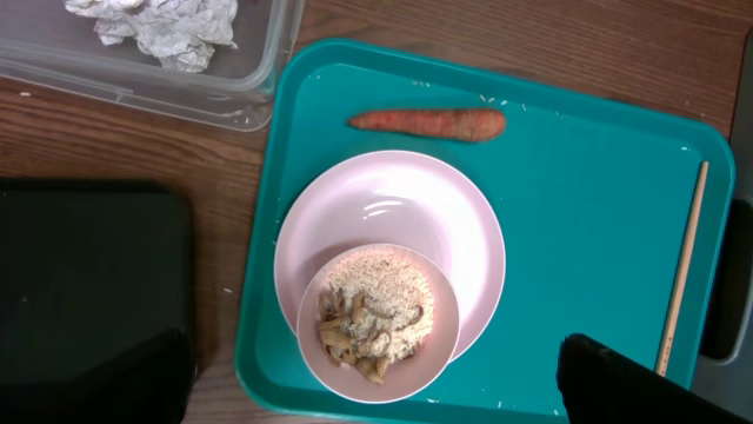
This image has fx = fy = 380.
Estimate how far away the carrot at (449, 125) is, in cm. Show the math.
Physical size ≈ 12.3 cm
Opposite edges: (350, 125), (505, 125)
Size in pixels = 505 - 350 = 155 px
Distance = focal length × physical size / size in pixels = 380 × 12.3 / 155 = 30.2 cm
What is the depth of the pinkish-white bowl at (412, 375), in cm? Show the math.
Physical size ≈ 12.6 cm
Opposite edges: (297, 323), (459, 323)
Size in pixels = 459 - 297 = 162 px
Distance = focal length × physical size / size in pixels = 380 × 12.6 / 162 = 29.6 cm
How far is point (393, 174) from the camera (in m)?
0.307
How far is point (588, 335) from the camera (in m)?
0.352
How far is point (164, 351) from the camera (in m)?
0.083
